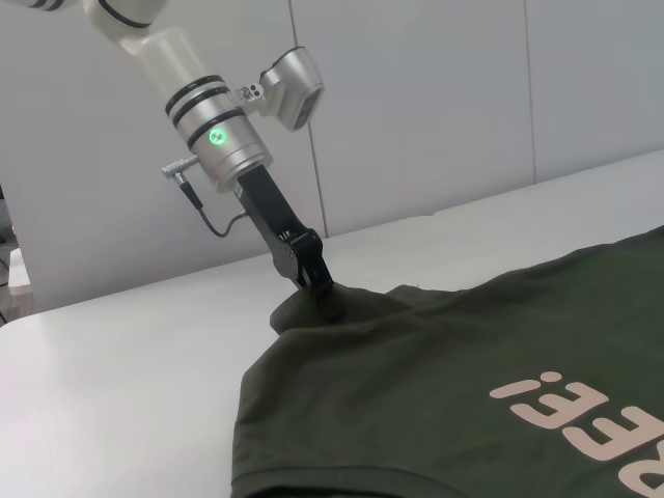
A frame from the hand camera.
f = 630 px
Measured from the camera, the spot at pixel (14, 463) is 429 millimetres away.
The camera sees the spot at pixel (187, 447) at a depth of 417 millimetres.
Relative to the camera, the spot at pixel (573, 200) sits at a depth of 901 millimetres.
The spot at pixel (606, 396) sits 389 millimetres from the camera.
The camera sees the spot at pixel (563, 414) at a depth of 379 millimetres.
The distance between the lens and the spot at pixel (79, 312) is 743 millimetres.
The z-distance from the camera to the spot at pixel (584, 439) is 352 millimetres.
